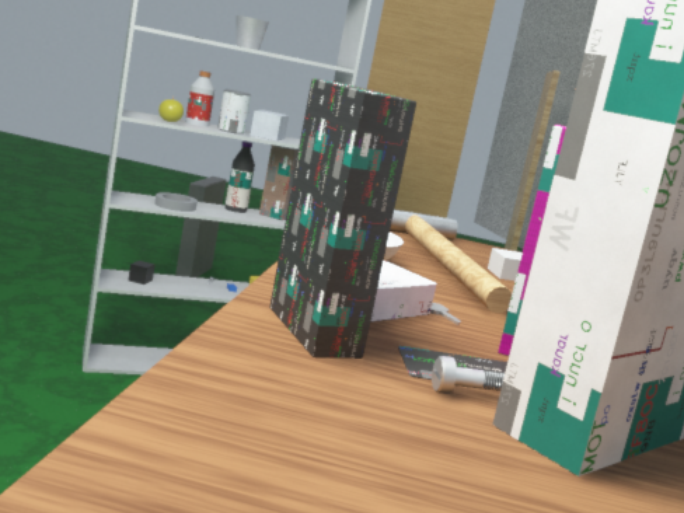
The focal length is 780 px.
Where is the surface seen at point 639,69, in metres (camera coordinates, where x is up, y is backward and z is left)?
(0.094, -0.381, -0.149)

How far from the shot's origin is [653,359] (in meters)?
0.43

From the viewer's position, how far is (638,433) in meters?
0.44

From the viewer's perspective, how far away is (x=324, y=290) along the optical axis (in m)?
0.49

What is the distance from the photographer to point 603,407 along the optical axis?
40.6 cm

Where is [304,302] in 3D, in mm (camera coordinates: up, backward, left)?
(-30, -523, 24)

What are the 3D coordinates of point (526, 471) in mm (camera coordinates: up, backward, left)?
(-112, -408, -96)

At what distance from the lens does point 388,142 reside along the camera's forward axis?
48.0cm

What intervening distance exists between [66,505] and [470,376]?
25.7 centimetres

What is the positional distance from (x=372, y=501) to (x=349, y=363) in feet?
0.53

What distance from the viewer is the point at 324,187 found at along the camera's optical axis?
0.51 metres

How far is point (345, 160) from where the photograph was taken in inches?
18.95

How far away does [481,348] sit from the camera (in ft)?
1.93

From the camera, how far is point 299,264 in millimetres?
537

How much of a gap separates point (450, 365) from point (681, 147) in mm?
187
